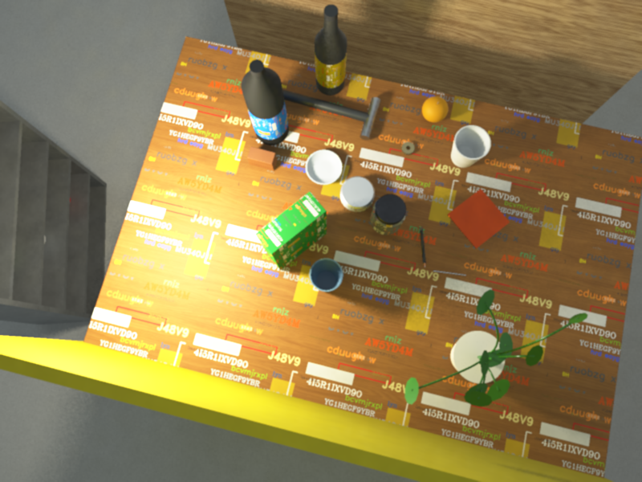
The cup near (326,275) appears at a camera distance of 4.3 ft.
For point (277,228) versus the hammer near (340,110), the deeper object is the hammer near (340,110).
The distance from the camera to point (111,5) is 7.6 ft.
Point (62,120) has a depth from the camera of 7.2 ft.
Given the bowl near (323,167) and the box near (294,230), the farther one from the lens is the bowl.
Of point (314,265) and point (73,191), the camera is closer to point (314,265).
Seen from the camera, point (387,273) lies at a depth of 4.3 ft.
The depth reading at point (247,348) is 4.2 ft.
